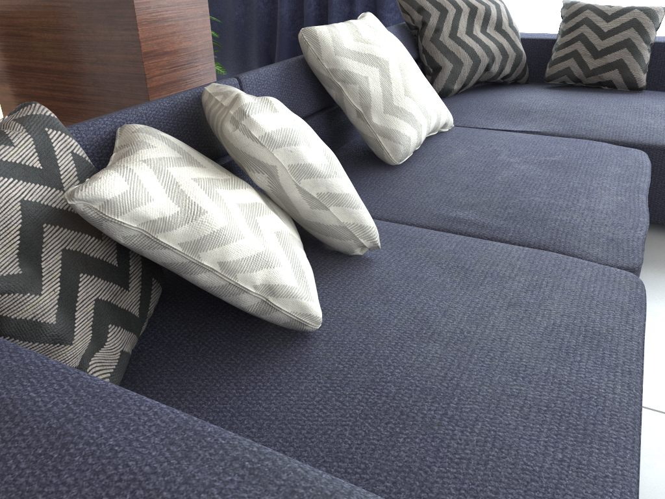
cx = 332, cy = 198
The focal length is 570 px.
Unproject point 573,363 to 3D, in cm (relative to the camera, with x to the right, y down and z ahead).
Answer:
(35, 24, 84)

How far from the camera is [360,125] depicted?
1.62m

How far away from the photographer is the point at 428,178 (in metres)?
1.53

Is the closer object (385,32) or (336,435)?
(336,435)

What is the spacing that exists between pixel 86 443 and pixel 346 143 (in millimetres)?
1491

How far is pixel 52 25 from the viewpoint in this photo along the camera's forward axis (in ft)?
8.34

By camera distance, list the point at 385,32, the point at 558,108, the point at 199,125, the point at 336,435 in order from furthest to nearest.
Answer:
the point at 558,108 → the point at 385,32 → the point at 199,125 → the point at 336,435

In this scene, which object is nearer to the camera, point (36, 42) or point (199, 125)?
point (199, 125)

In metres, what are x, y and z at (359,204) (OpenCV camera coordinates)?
(0.05, 0.01, 1.12)

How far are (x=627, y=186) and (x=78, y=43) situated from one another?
2.23 metres

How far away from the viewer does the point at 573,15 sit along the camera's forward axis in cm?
247

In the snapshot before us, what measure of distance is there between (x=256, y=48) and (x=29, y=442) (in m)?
3.75

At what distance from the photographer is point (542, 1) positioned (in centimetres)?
311

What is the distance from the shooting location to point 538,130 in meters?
1.95

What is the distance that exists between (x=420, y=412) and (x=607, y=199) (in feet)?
2.97

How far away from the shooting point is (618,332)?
92 centimetres

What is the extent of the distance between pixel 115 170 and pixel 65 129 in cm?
20

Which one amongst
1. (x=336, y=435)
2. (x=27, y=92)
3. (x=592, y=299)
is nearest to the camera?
(x=336, y=435)

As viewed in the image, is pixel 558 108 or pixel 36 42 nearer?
pixel 558 108

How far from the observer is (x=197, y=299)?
40.1 inches

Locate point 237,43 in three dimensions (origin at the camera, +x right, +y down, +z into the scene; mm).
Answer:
(-676, -1101, 4073)

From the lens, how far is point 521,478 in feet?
2.15

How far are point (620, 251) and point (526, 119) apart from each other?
97 centimetres
